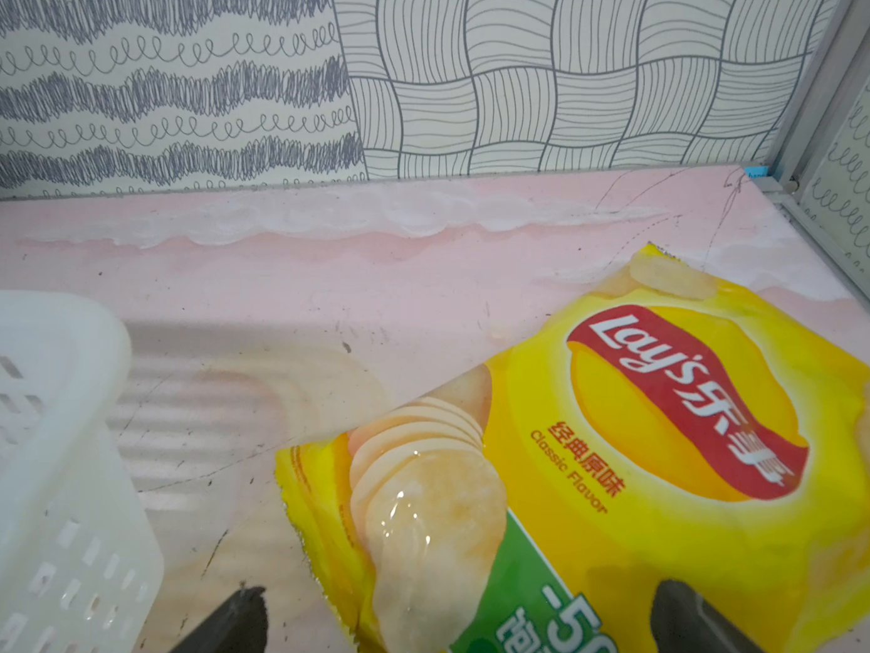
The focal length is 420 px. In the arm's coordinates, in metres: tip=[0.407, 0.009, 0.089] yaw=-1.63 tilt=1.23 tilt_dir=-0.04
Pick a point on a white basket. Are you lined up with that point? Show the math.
White basket: pixel (11, 569)
Going straight down, the gripper lands at: (459, 624)
Error right in the image ≈ -0.083 m
Error up in the image ≈ -0.001 m
Image right, in the arm's axes = (cos(yaw), sin(yaw)) = (cos(-1.63), sin(-1.63)) = (-0.059, -0.998)
Image up, in the arm's axes = (-sin(yaw), cos(yaw)) = (0.998, -0.059)
Move = error right × image right + error up × image up = -0.083 × (-0.059, -0.998) + (-0.001) × (0.998, -0.059) = (0.004, 0.083) m
Goal = tip + move = (0.407, 0.009) + (0.004, 0.083) = (0.411, 0.092) m
Length of the move = √(0.004² + 0.083²) = 0.083 m
Lined up (within 0.02 m)? 0.083 ≥ 0.02, so no
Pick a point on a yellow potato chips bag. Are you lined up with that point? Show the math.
Yellow potato chips bag: pixel (671, 441)
Going straight down, the gripper lands at: (459, 624)
Error right in the image ≈ 0.064 m
Error up in the image ≈ 0.044 m
Image right, in the arm's axes = (cos(yaw), sin(yaw)) = (cos(-1.63), sin(-1.63)) = (-0.059, -0.998)
Image up, in the arm's axes = (-sin(yaw), cos(yaw)) = (0.998, -0.059)
Move = error right × image right + error up × image up = 0.064 × (-0.059, -0.998) + 0.044 × (0.998, -0.059) = (0.040, -0.066) m
Goal = tip + move = (0.407, 0.009) + (0.040, -0.066) = (0.447, -0.057) m
Length of the move = √(0.040² + (-0.066)²) = 0.077 m
Lined up (within 0.02 m)? 0.077 ≥ 0.02, so no
